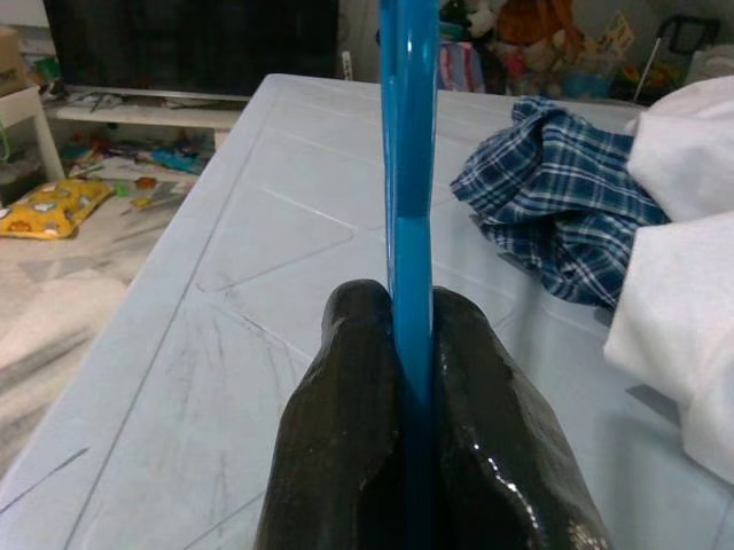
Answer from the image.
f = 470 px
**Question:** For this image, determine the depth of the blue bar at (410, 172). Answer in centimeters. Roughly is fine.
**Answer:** ~7 centimeters

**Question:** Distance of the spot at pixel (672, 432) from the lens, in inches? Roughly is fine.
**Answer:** ~8 inches

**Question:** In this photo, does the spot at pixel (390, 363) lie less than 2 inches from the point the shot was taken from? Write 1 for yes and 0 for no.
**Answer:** 0

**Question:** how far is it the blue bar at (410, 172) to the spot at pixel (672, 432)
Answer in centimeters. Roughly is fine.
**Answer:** ~19 centimeters

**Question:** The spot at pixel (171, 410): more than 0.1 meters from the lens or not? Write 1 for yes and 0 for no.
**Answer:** 1

